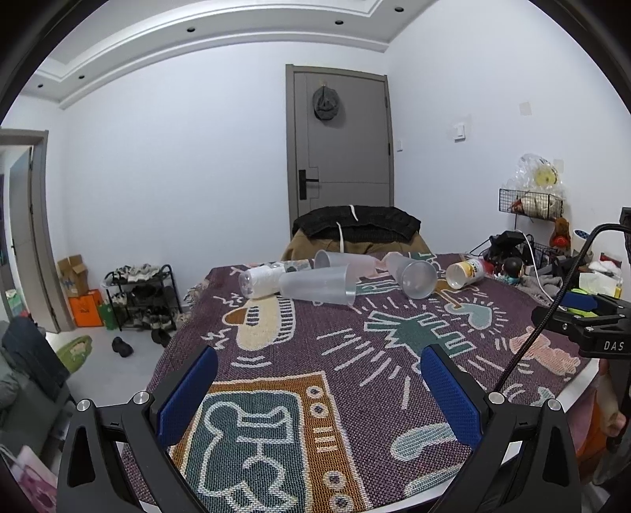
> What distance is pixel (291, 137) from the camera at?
64.9 inches.
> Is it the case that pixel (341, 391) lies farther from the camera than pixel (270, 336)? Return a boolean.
False
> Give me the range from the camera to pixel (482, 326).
14.7 inches.
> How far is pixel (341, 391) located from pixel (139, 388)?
58.8 inches.
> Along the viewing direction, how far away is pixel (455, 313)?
16.9 inches.
